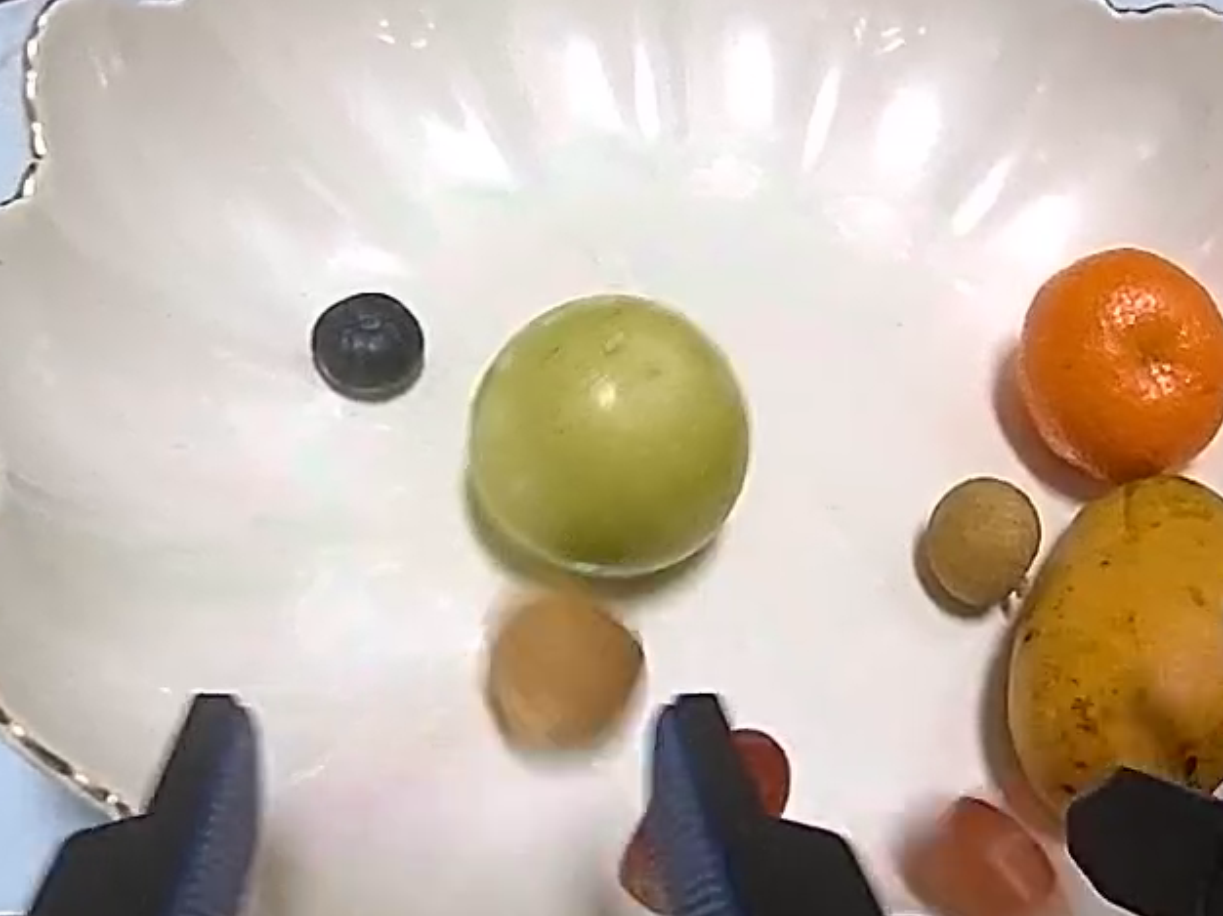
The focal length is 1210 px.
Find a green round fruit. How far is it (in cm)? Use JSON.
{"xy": [614, 420], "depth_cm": 18.6}
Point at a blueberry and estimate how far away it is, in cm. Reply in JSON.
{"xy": [364, 340], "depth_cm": 23.0}
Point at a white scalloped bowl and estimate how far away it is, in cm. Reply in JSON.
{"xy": [755, 94], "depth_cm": 27.3}
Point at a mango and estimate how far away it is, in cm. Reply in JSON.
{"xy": [1134, 666], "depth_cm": 16.7}
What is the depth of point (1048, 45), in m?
0.252
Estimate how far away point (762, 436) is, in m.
0.235
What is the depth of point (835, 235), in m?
0.267
